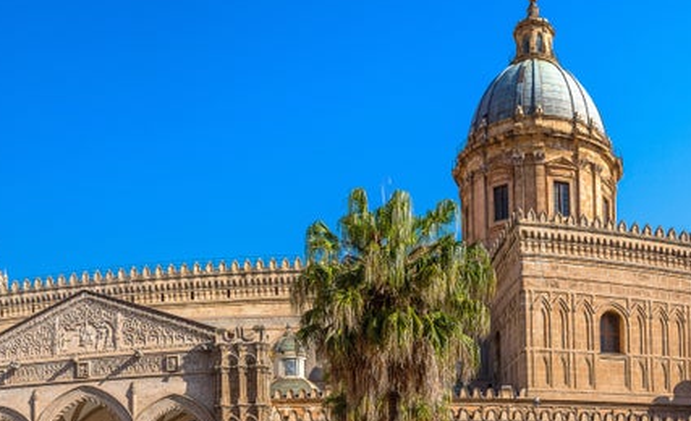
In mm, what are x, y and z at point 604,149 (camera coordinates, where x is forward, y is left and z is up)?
(69694, -15654, 3647)

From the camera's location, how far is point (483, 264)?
27.0 metres

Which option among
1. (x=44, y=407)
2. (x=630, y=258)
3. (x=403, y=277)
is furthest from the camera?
(x=630, y=258)

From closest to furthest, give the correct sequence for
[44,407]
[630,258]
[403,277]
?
1. [403,277]
2. [44,407]
3. [630,258]

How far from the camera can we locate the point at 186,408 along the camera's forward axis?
49.7 m

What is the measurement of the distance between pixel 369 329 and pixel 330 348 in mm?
1144

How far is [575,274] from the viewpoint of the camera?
2328 inches

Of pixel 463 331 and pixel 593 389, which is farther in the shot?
pixel 593 389

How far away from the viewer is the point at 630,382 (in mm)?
58949

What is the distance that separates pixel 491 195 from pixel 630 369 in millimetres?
14657

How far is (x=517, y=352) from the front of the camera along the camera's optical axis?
191 ft

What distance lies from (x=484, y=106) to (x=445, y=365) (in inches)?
1842

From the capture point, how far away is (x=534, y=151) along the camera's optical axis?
67111mm

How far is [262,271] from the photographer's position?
6703 cm

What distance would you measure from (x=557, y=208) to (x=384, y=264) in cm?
4260

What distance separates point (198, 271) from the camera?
6747 centimetres

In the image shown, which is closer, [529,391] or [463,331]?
[463,331]

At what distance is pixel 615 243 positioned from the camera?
60.5 meters

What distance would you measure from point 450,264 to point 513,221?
34.5 m

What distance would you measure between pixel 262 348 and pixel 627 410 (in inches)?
730

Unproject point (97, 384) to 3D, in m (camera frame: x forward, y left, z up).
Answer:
(51.05, 11.15, -7.83)

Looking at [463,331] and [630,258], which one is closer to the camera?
[463,331]

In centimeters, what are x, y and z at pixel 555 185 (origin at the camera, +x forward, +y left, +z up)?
(6760, -1236, 146)
